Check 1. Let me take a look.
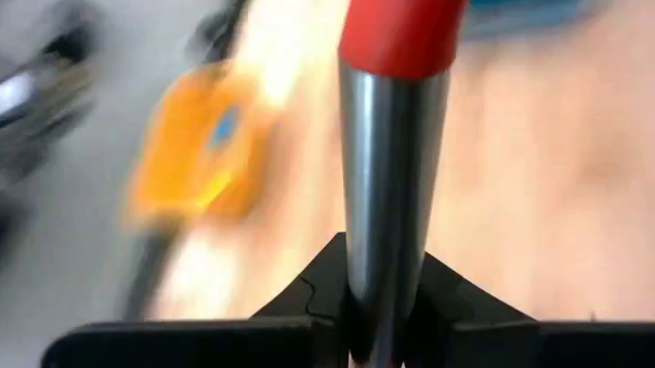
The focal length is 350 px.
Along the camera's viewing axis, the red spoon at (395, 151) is 0.049 metres out.
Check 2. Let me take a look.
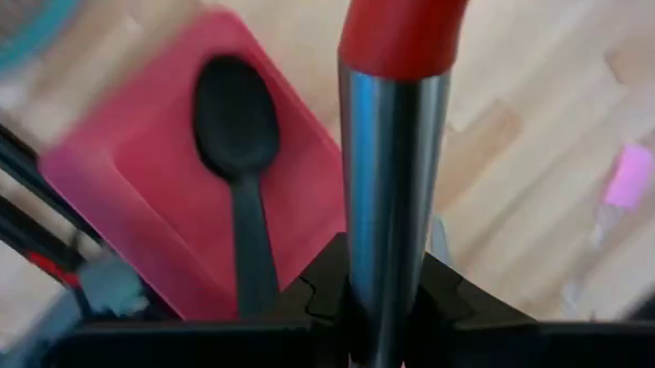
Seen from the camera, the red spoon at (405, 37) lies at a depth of 0.043 metres.
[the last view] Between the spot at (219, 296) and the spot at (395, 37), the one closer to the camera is the spot at (395, 37).
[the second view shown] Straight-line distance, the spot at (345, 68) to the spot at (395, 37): 0.008 metres.
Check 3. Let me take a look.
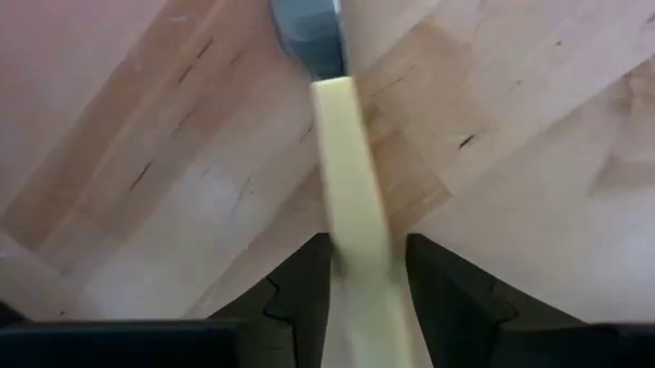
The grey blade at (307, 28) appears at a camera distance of 0.085 metres.
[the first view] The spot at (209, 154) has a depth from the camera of 0.542 metres.
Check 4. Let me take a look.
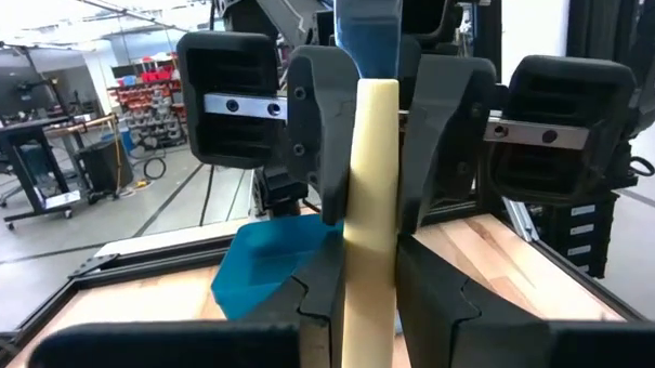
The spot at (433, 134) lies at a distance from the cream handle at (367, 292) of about 0.052 metres.
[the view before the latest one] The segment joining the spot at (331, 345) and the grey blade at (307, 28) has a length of 0.106 metres.
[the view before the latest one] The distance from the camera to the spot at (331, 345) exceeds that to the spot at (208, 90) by 0.030 metres.
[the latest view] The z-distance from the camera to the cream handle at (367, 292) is 0.097 metres.
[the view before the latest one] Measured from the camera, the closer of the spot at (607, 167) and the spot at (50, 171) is the spot at (607, 167).
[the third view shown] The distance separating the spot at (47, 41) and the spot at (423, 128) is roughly 0.107 metres.
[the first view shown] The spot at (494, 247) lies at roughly 0.338 metres from the camera.
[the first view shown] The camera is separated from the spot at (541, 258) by 0.318 metres.
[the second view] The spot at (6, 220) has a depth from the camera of 0.322 metres.
